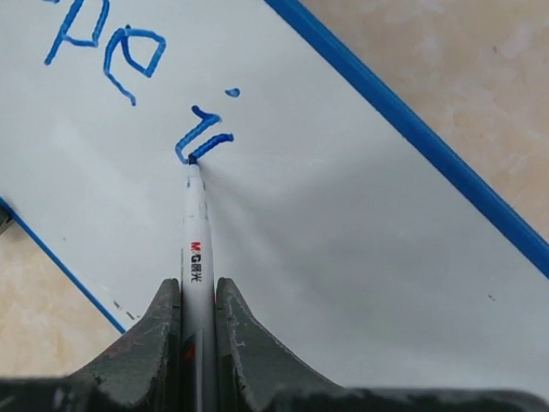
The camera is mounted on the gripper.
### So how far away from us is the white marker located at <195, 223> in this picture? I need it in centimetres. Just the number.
15.0

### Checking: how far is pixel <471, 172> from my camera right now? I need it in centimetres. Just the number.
13.9

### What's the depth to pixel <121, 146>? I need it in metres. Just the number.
0.196

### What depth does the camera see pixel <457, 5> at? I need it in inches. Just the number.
12.9

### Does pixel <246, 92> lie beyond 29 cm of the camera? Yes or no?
No

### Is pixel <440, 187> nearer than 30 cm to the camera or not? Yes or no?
Yes

